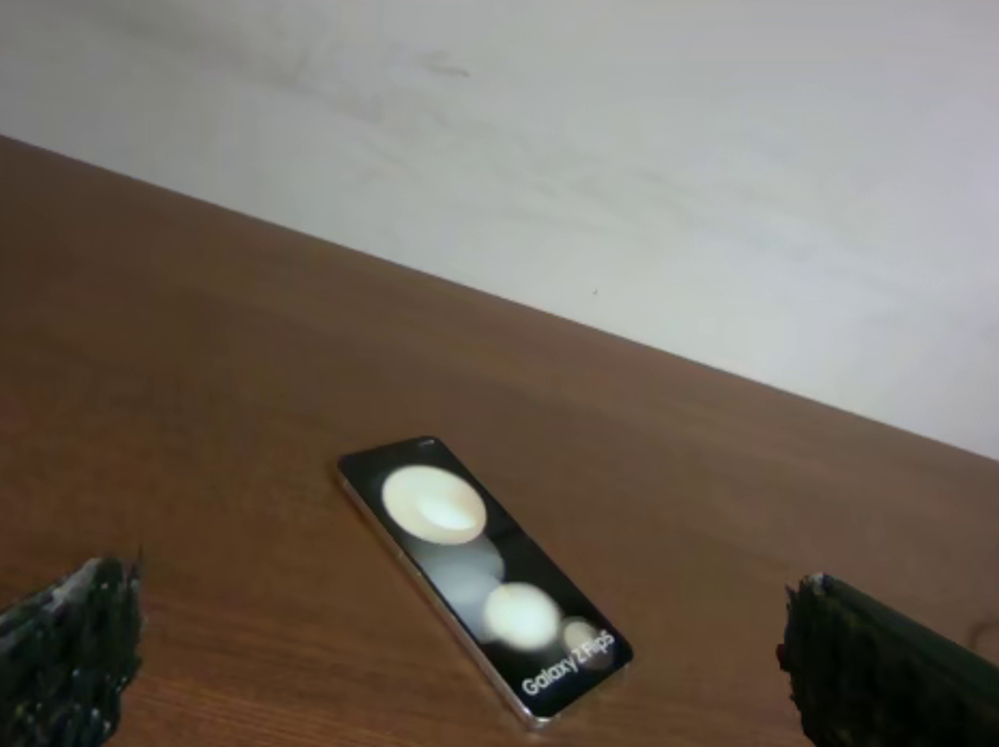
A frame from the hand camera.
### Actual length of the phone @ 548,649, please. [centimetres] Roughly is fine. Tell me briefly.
The longest visible dimension of the phone @ 548,649 is 16 centimetres.

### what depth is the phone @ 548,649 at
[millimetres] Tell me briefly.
From where the picture was taken, the phone @ 548,649 is about 308 millimetres away.

